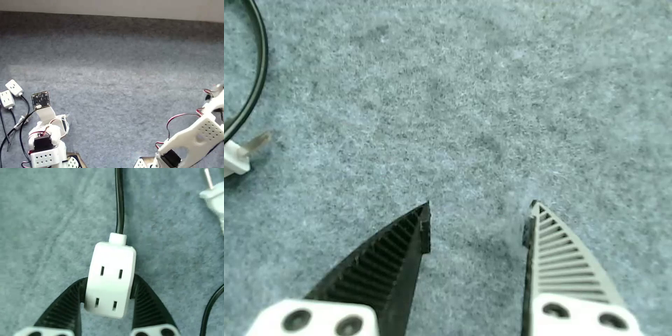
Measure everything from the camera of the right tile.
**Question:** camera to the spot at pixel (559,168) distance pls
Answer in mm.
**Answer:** Approximately 133mm.

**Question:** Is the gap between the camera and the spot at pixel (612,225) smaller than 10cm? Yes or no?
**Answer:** No.

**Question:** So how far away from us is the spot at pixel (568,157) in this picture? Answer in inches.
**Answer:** Approximately 5.3in.

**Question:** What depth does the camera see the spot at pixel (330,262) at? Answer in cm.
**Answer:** Approximately 13.5cm.

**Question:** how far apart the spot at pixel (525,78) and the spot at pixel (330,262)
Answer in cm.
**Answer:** Approximately 11.4cm.

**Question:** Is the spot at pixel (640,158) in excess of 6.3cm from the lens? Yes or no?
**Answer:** Yes.

